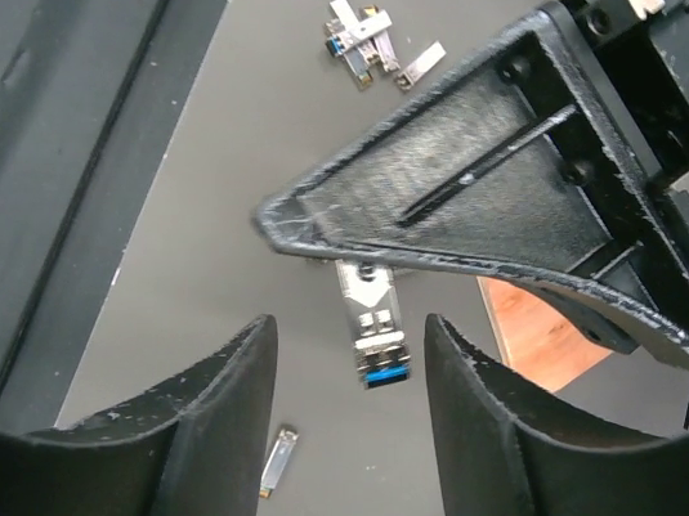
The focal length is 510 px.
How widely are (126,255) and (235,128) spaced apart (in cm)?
11.8

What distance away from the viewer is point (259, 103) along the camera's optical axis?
38.0 cm

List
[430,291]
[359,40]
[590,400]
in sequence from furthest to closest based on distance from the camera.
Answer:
[590,400], [430,291], [359,40]

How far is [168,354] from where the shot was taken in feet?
1.173

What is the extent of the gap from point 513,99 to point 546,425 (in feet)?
0.273

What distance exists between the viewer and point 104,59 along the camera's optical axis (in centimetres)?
33.8

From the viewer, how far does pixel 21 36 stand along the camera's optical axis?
0.318 m

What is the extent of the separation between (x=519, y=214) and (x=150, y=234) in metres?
0.286

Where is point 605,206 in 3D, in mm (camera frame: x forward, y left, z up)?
(125, -66, 13)

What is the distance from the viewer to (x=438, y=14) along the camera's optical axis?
0.439m

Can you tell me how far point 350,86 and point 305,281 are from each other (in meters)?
0.161

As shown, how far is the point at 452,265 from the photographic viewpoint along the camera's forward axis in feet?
0.413

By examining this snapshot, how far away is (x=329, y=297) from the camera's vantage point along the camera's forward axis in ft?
1.324

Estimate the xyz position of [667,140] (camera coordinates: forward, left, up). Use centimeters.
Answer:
(11.8, -7.8, 2.8)

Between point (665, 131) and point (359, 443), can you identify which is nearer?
point (665, 131)

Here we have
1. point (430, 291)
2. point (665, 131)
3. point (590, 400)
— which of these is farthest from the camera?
point (590, 400)

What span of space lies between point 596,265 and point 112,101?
1.064ft

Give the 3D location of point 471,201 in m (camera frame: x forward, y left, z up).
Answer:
(0.127, -0.032, 0.014)

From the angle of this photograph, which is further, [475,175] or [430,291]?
[430,291]

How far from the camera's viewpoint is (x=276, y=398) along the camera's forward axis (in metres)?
0.388

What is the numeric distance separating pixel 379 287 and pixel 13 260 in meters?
0.284

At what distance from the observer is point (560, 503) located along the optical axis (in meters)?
0.052

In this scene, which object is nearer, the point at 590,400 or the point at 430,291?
the point at 430,291
